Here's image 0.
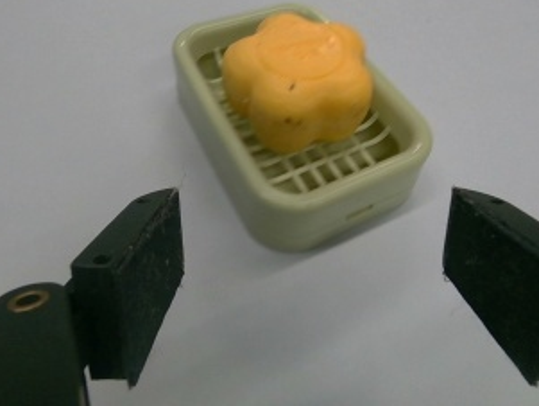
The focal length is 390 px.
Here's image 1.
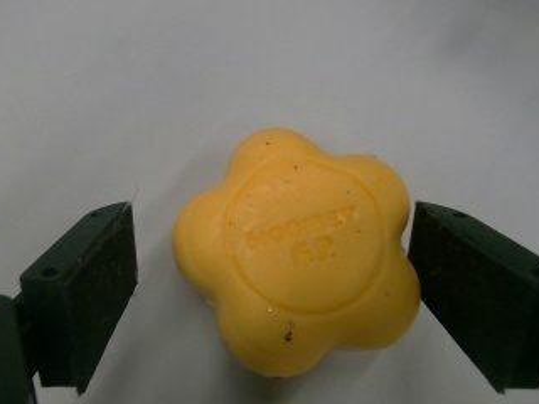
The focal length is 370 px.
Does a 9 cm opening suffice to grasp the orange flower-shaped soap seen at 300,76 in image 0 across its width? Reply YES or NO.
YES.

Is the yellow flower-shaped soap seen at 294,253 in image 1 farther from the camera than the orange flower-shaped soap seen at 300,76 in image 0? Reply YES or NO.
NO.

